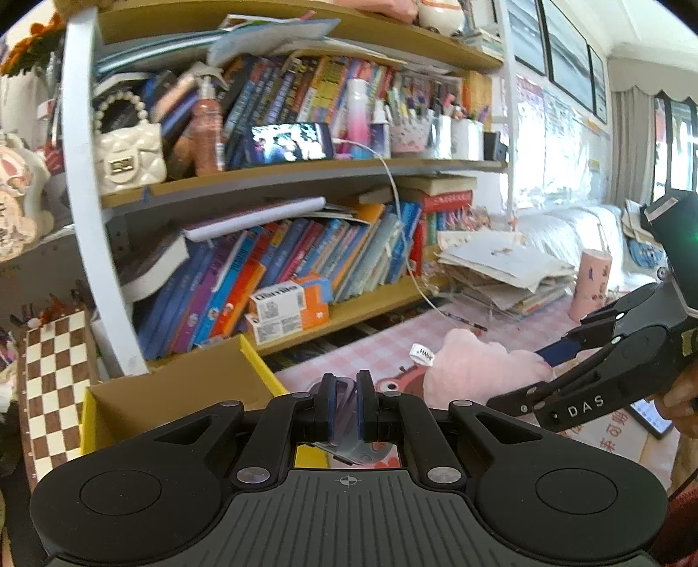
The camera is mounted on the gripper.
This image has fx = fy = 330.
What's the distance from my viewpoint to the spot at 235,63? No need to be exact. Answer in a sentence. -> The depth is 16 inches.
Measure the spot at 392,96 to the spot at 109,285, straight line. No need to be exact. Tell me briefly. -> Around 24 inches, point to point.
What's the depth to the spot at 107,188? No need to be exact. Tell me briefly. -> Roughly 13 inches from the viewpoint.
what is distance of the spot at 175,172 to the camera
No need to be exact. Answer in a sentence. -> It's 16 inches away.
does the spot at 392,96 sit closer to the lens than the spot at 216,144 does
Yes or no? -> no
